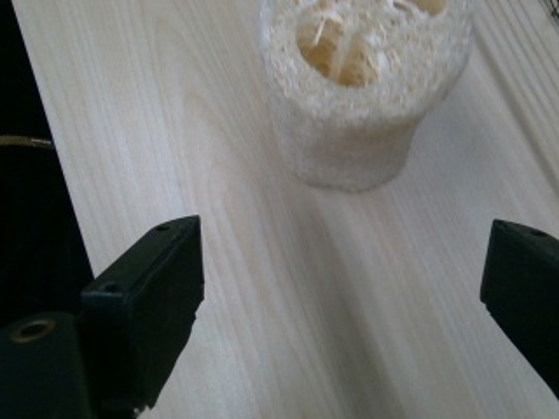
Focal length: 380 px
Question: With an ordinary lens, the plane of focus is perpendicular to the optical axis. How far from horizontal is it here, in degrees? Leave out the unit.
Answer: 11

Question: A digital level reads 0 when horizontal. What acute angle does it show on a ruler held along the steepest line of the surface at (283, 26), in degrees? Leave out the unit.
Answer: 8

